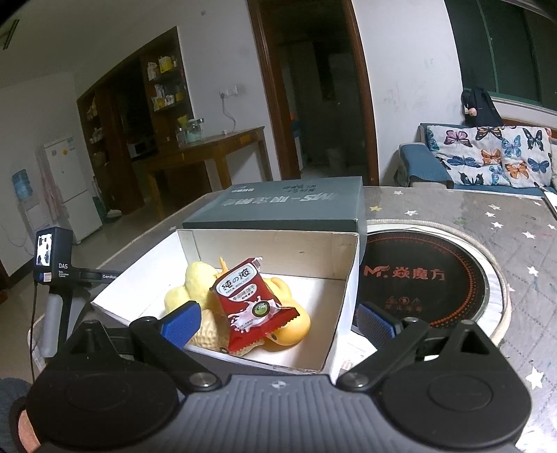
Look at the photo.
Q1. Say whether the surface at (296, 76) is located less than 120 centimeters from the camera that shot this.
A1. no

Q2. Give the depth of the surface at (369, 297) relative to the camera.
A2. ~29.2 centimeters

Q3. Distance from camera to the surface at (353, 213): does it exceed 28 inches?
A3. no

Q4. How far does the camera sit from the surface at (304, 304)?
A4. ~29.4 centimeters

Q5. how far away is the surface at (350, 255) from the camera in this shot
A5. ~29.5 centimeters

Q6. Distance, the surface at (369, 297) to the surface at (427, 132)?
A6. ~183.2 centimeters

